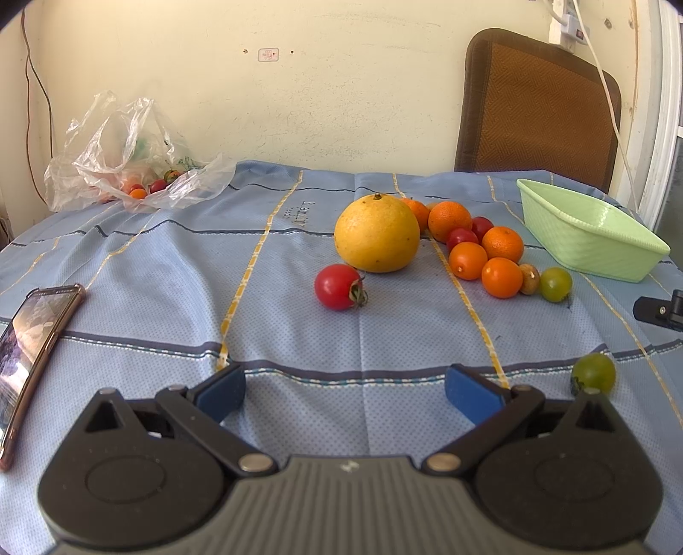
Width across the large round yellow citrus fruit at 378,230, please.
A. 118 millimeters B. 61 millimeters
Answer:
B.
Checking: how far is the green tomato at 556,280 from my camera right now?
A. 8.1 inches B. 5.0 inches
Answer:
A.
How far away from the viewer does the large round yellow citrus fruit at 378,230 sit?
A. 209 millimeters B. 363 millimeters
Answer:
A.
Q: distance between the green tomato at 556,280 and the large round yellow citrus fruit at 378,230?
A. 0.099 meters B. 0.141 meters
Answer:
B.
